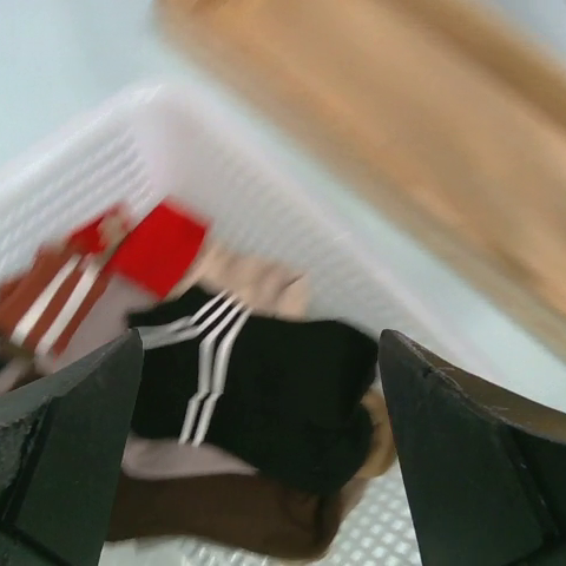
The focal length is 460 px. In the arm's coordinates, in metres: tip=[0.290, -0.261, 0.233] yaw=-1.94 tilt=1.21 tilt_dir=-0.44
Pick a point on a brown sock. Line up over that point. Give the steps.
Brown sock: at (226, 508)
Spot straight below the gripper: (219, 392)
Gap right in the image ≈ 0.007 m
Gap up in the image ≈ -0.073 m
Image right, in the arm's axes = (cos(yaw), sin(yaw)) = (cos(-1.94), sin(-1.94)) = (-0.361, -0.933)
Image up, in the arm's axes = (-sin(yaw), cos(yaw)) = (0.933, -0.361)
Move = gap right * image right + gap up * image up = 0.007 * (-0.361, -0.933) + (-0.073) * (0.933, -0.361) = (-0.071, 0.020) m
Target = tip + move = (0.290, -0.261) + (-0.071, 0.020) = (0.219, -0.241) m
Length of the move = sqrt((-0.071)^2 + 0.020^2) = 0.074 m
Lined up before the move (within 0.02 m)? 0.074 >= 0.02, so no
